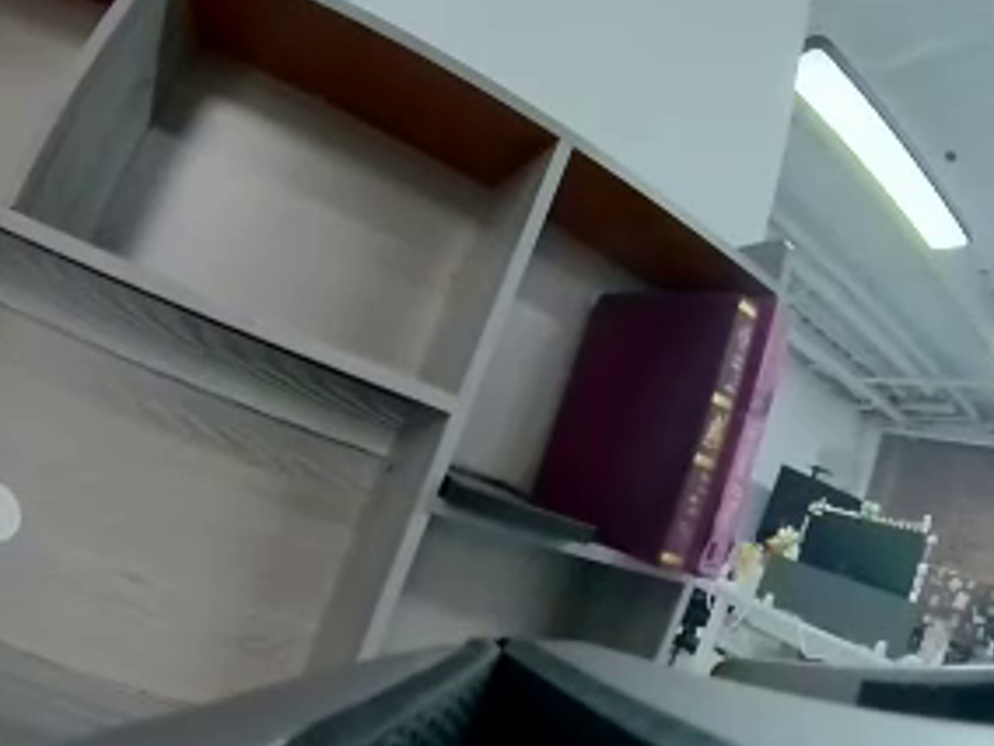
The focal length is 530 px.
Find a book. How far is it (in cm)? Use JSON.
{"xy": [645, 422], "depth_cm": 41.9}
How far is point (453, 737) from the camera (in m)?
0.085
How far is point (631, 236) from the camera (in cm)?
46.4
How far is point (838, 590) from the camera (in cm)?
191.9
